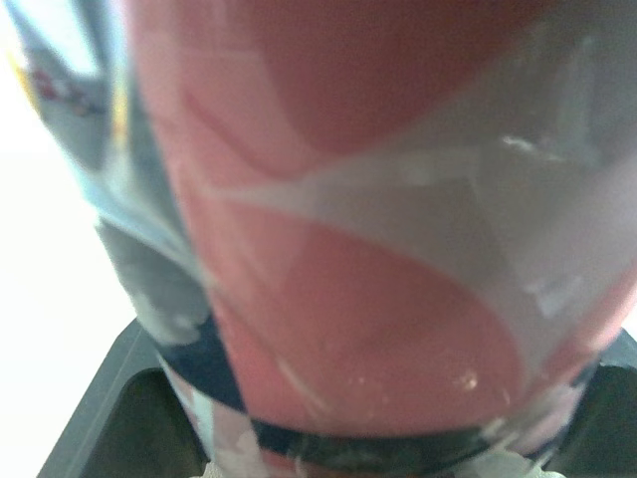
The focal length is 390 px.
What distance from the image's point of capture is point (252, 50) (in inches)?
1.79

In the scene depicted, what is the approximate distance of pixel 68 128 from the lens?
5.9cm

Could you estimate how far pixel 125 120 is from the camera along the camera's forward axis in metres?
0.054

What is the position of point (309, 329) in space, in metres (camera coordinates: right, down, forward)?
(-0.002, 0.013, 0.057)

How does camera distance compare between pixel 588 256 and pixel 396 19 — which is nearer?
pixel 396 19

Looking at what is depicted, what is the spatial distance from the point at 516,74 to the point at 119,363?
0.234ft

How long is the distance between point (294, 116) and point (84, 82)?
0.031 meters

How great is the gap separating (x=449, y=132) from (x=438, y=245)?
15 millimetres

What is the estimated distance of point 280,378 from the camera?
61 millimetres

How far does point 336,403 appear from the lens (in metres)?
0.062

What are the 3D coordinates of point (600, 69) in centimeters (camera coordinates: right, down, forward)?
(3.6, -2.2, 5.0)

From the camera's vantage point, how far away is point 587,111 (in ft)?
0.172

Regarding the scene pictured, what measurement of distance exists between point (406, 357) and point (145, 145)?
0.159 ft

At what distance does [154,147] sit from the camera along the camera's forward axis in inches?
2.10

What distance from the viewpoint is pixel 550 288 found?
0.205 feet

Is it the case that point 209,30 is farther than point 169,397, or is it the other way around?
point 169,397

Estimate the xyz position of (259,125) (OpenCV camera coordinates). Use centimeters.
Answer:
(-0.8, -1.5, 5.0)

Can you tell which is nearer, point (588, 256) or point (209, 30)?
point (209, 30)

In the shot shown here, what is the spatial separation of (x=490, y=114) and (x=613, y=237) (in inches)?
1.48

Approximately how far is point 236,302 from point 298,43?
0.115 feet

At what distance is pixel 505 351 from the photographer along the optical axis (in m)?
0.062
